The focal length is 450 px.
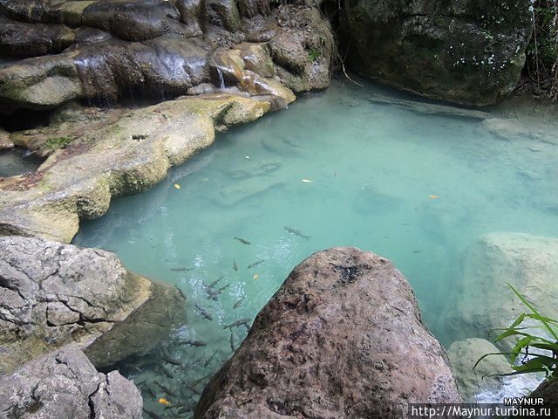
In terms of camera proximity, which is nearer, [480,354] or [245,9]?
[480,354]

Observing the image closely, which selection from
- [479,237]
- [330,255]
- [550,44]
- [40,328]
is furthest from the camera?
[550,44]

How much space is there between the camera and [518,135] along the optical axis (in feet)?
21.6

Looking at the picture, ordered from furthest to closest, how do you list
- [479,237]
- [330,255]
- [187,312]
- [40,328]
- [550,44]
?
[550,44], [479,237], [187,312], [40,328], [330,255]

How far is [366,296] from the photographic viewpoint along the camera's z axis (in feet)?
7.63

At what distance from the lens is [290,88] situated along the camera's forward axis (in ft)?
25.6

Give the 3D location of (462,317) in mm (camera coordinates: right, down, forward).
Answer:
(1509, 886, 3725)

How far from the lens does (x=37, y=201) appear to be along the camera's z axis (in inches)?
176

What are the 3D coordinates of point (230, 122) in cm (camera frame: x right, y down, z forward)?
(-71, -127, 661)

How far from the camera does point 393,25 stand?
7770 mm

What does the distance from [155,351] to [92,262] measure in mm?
871

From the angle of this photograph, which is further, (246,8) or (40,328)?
(246,8)

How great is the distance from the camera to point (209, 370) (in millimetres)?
3455

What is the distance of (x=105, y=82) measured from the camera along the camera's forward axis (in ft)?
22.3

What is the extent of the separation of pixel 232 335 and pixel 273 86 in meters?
4.82

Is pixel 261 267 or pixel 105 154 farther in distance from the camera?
pixel 105 154

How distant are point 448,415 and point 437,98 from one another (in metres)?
6.78

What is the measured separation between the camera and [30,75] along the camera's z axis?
6.20 meters

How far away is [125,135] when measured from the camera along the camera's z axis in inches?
222

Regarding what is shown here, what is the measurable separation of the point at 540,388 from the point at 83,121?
6.43m

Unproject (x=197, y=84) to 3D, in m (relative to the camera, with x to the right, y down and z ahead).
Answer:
(-1.28, -1.96, 7.09)

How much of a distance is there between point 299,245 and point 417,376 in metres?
2.85

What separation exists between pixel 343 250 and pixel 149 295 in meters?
1.94
